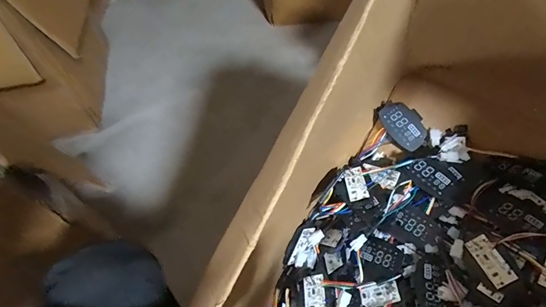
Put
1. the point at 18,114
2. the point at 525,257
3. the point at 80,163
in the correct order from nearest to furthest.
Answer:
the point at 525,257, the point at 18,114, the point at 80,163

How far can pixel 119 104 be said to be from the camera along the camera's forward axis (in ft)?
3.77

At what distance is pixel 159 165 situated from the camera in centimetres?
124.0

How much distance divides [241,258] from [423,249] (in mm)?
452

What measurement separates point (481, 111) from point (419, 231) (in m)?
0.29

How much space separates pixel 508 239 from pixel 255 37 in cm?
111.8

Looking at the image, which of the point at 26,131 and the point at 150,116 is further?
the point at 150,116

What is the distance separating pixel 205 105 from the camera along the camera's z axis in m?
1.25

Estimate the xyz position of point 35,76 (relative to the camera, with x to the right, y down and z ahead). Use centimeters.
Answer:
(-62.1, -20.1, 93.9)

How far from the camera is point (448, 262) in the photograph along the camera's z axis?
24.25 inches

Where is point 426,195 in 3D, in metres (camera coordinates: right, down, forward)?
(0.284, 0.077, 0.626)

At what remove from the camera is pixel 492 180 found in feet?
2.01

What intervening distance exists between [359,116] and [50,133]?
34.82 inches

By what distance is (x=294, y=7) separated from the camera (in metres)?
1.31

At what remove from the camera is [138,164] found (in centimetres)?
121.0

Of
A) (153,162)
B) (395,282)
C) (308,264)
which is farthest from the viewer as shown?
(153,162)

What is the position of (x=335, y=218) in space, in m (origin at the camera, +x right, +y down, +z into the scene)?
(0.124, 0.127, 0.673)

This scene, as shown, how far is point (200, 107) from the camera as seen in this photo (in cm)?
124.5

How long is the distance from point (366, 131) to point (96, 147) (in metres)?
0.85

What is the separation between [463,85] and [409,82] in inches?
4.25

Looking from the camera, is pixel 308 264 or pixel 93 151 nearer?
pixel 308 264

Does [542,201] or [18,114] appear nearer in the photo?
[542,201]

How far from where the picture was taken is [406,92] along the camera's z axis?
71.9cm
